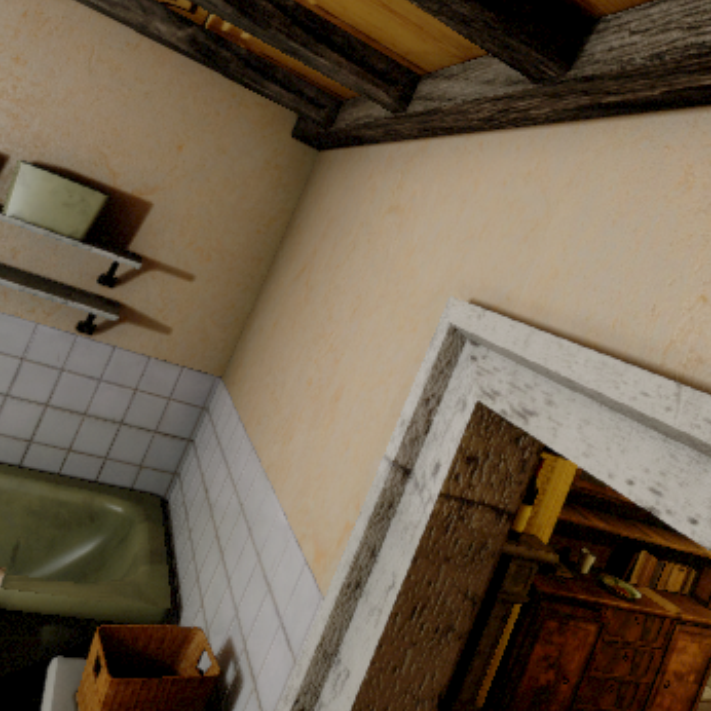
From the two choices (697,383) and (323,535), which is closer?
(697,383)

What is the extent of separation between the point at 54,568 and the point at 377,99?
2.75m

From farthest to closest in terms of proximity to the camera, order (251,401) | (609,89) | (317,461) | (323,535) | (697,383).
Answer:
(251,401)
(317,461)
(323,535)
(609,89)
(697,383)

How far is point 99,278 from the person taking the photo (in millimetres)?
3395

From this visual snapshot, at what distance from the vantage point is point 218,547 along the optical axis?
109 inches

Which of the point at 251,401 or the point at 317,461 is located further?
the point at 251,401

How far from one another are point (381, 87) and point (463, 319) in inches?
34.7

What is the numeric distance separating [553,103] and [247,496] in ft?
6.15

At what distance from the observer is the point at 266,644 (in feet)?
6.79

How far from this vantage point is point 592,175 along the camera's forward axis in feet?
4.31

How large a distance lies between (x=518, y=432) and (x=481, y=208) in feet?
1.99

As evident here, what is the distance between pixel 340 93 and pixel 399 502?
5.77ft

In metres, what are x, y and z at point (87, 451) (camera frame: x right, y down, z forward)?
(-1.30, 0.44, 3.62)

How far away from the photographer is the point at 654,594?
15.3 ft

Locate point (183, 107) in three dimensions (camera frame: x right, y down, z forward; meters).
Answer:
(-0.84, -1.25, 3.31)

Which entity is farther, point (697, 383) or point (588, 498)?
point (588, 498)

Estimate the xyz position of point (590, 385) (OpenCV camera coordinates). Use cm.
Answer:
(40, 5, 107)

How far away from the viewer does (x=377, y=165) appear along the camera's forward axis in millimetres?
2605

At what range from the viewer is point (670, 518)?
921mm

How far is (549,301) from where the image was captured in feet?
4.35

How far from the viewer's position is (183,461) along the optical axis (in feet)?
12.4

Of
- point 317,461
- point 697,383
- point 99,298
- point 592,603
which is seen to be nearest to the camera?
point 697,383

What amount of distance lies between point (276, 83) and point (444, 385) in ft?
5.56
